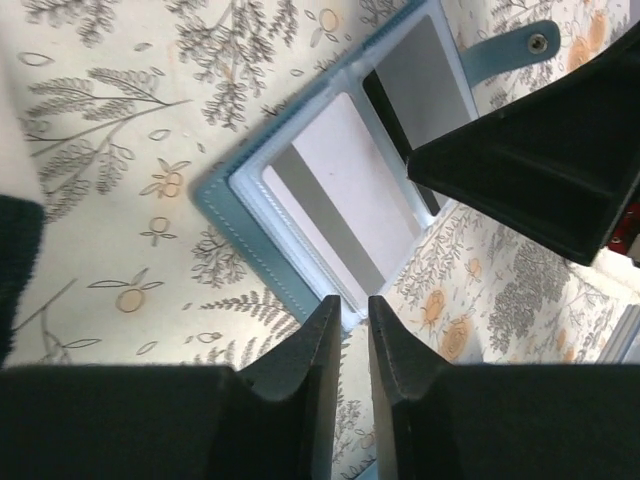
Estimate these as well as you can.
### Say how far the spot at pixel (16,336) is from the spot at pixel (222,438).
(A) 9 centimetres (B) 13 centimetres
B

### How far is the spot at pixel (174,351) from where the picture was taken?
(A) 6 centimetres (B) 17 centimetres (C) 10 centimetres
B

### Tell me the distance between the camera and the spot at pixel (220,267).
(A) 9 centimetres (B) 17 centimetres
B

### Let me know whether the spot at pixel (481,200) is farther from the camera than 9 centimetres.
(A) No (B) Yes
B

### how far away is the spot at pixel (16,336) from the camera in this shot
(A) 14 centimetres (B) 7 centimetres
A

